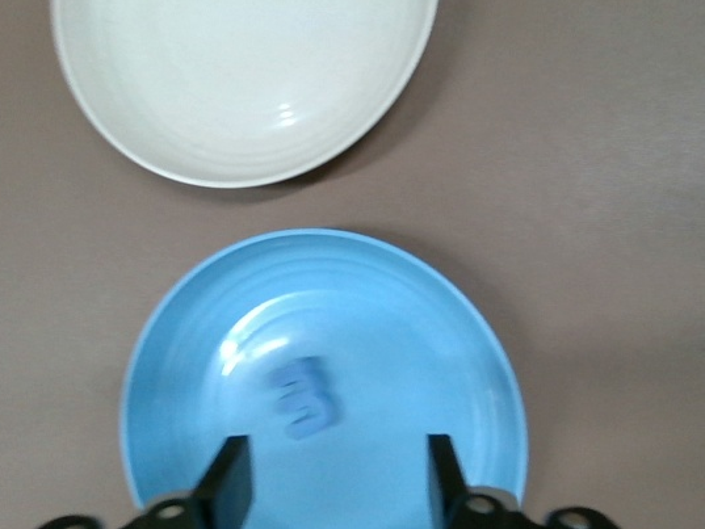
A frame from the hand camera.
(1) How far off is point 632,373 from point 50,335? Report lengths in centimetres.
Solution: They're about 32.4 cm apart.
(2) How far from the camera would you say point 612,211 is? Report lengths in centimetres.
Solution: Roughly 23.7 cm from the viewpoint.
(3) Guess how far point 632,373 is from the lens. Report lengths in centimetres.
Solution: Depth: 23.6 cm.
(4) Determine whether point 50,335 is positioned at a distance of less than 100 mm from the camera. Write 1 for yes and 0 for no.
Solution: 0
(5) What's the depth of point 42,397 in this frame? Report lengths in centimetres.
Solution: About 31.2 cm from the camera.
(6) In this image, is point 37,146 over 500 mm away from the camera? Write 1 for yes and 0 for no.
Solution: 0
